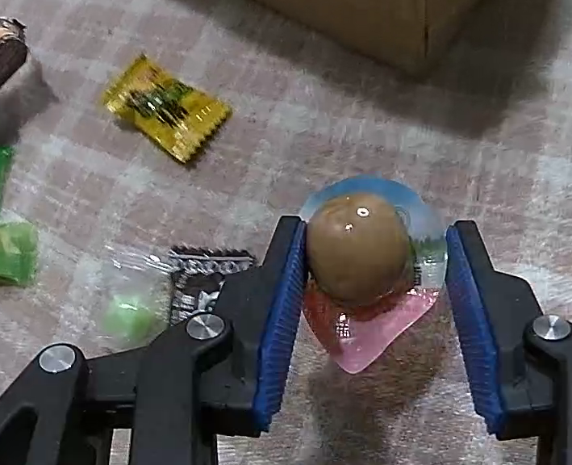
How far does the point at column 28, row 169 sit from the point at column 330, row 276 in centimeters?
15.1cm

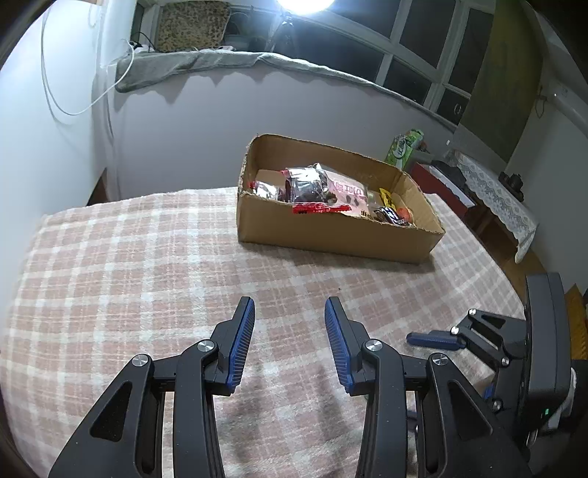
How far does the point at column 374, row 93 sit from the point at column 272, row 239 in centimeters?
76.2cm

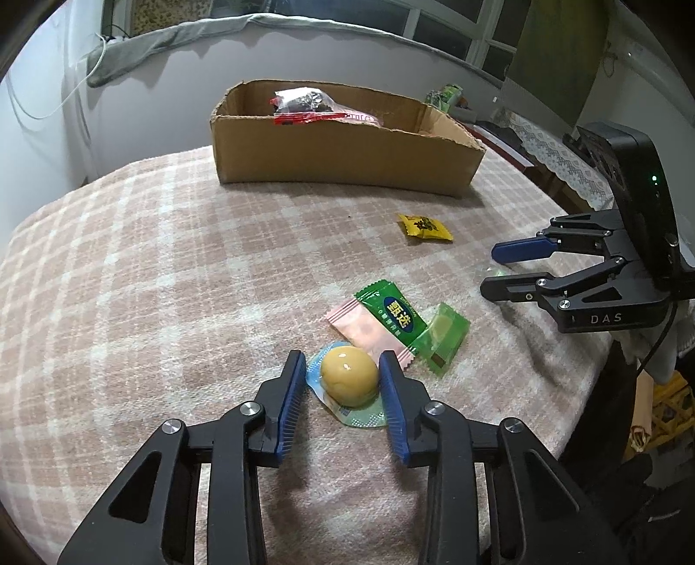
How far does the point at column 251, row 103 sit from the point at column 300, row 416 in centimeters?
34.9cm

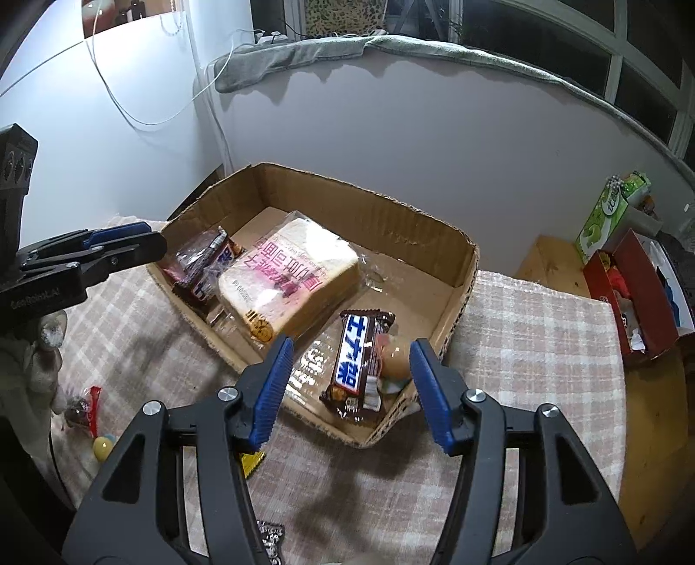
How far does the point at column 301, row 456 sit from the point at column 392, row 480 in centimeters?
6.5cm

